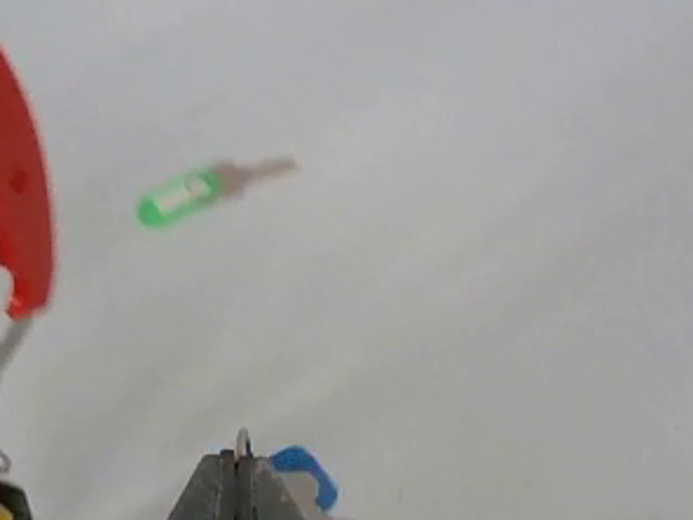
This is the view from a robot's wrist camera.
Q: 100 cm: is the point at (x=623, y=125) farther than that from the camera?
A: no
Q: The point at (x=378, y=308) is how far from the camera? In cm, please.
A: 46.3 cm from the camera.
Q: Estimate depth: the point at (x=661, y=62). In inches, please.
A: About 21.6 in from the camera.
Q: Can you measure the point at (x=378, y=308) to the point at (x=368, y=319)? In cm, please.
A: 0.8 cm
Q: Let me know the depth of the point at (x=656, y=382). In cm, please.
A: The camera is 42.8 cm from the point at (x=656, y=382).
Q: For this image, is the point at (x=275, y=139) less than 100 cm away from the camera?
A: yes
